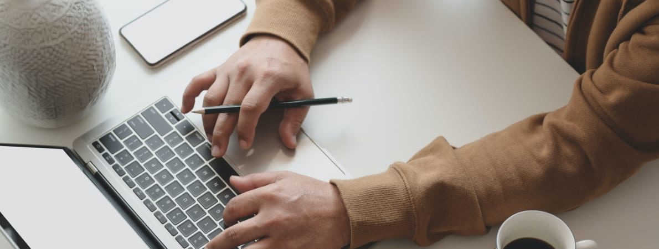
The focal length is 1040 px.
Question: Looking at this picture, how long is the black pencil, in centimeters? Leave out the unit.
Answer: 17

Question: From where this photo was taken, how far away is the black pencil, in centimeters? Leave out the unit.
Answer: 112

